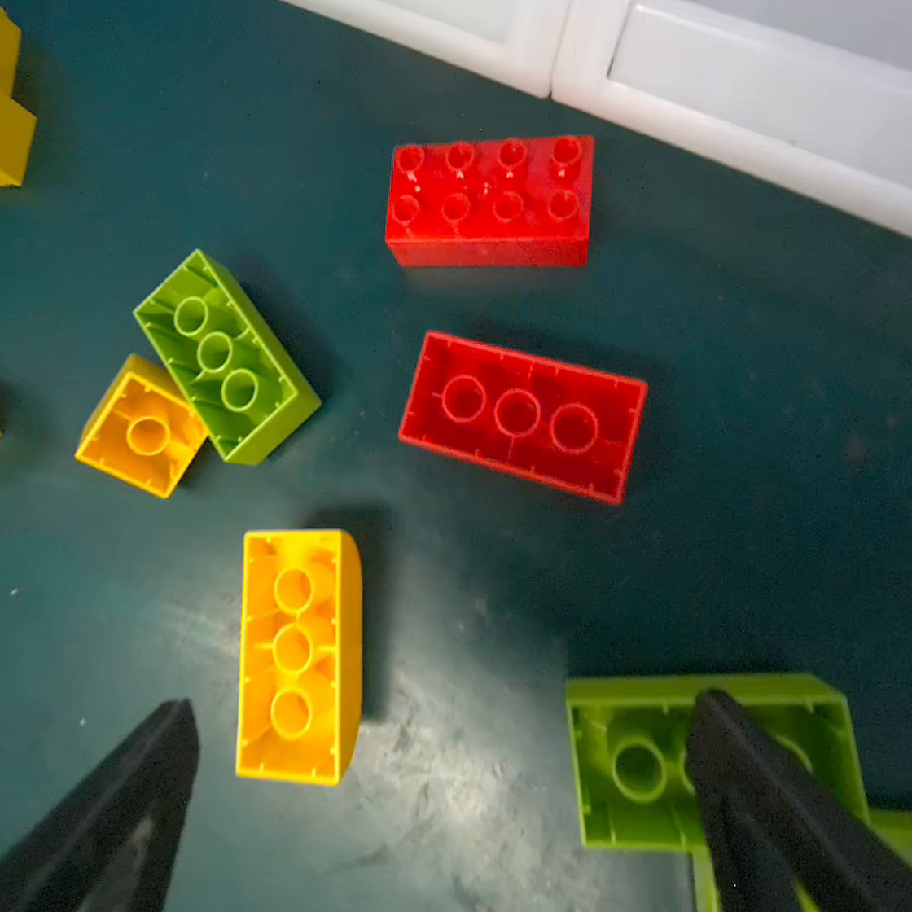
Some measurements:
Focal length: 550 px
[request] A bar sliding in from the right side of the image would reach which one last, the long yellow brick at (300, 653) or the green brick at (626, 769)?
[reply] the long yellow brick
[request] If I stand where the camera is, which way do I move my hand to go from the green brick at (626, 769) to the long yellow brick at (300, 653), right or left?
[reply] left
